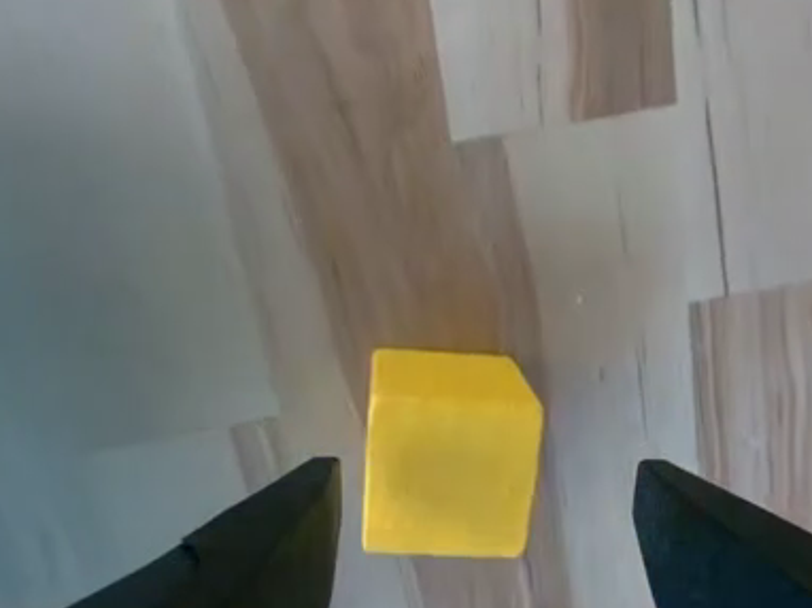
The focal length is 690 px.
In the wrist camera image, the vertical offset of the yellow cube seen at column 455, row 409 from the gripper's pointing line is 0.01 metres up.
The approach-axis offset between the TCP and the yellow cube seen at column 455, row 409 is 0.01 metres.
